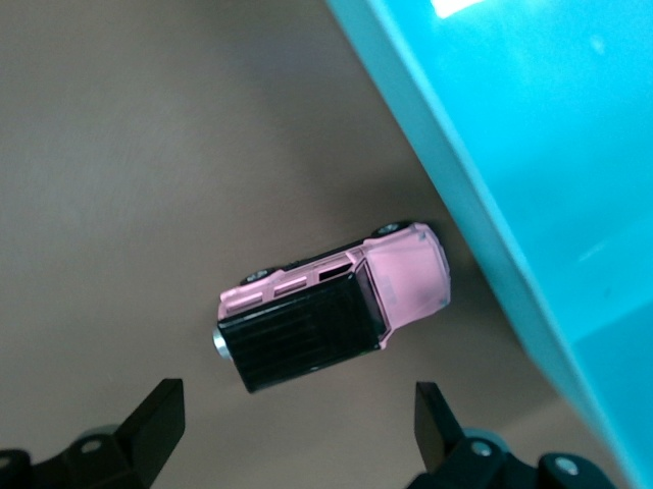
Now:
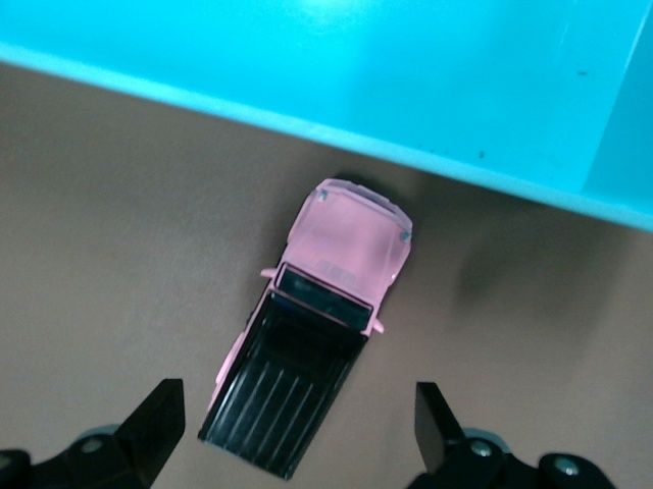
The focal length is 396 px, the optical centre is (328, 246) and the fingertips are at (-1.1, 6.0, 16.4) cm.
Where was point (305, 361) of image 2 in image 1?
[333, 332]
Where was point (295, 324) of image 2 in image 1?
[349, 306]
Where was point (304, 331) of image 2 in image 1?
[347, 313]
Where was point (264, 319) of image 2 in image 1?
[331, 286]
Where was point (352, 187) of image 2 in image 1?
[438, 246]
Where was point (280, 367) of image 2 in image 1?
[313, 323]
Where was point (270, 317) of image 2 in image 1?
[337, 289]
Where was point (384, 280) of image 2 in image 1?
[409, 318]
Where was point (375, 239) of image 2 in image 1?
[426, 290]
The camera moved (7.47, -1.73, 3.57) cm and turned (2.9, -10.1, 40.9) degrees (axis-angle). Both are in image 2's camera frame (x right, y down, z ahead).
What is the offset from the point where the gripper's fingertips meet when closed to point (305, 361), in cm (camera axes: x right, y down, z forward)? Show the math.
In image 1: (333, 332)
Lens distortion: small
Corrected for the turn = (333, 332) rotated by (-2.9, 10.1, -40.9) degrees = (463, 305)
Disparity in x = 463 - 305 = 158 px
Pixels from centre = 463 - 328 = 135 px
Depth = (focal length * move right - pixels from centre * move ahead) / disparity = (396 * 7.47 - 135 * 3.57) / 158 = (2958.12 - 481.95) / 158 = 2476.17 / 158 = 15.7 cm
Right of the camera = (x - centre x) * depth / focal length = (305 - 328) * 15.7 / 396 = -0.9 cm
Down from the camera = (y - centre y) * depth / focal length = (361 - 246) * 15.7 / 396 = 4.6 cm
Offset = (right, down, depth) - fingertips = (-0.9, 4.6, 15.7) - (-1.1, 6.0, 16.4) = (0.2, -1.4, -0.7) cm
Between the fingers? maybe
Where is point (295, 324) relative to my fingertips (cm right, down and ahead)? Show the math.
In image 1: (349, 306)
Lens distortion: small
Corrected for the turn = (349, 306) rotated by (-2.9, 10.1, -40.9) degrees = (458, 273)
Disparity in x = 458 - 295 = 163 px
Pixels from centre = 458 - 328 = 130 px
Depth = (focal length * move right - pixels from centre * move ahead) / disparity = (396 * 7.47 - 130 * 3.57) / 163 = (2958.12 - 464.1) / 163 = 2494.02 / 163 = 15.3 cm
Right of the camera = (x - centre x) * depth / focal length = (295 - 328) * 15.3 / 396 = -1.3 cm
Down from the camera = (y - centre y) * depth / focal length = (324 - 246) * 15.3 / 396 = 3.0 cm
Offset = (right, down, depth) - fingertips = (-1.3, 3.0, 15.3) - (-1.1, 6.0, 16.4) = (-0.2, -3.0, -1.1) cm
Between the fingers? no
